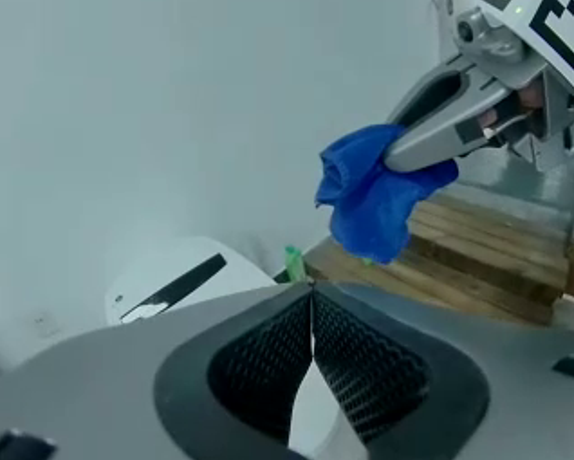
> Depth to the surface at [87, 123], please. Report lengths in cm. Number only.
59.4
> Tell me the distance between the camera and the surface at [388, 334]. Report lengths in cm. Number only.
8.3
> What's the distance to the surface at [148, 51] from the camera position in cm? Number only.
59.5
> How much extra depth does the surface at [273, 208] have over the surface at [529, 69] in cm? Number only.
100.4
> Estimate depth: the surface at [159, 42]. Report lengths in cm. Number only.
59.7
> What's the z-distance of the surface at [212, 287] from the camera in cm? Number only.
72.7
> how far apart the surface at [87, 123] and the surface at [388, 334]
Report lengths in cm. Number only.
80.5
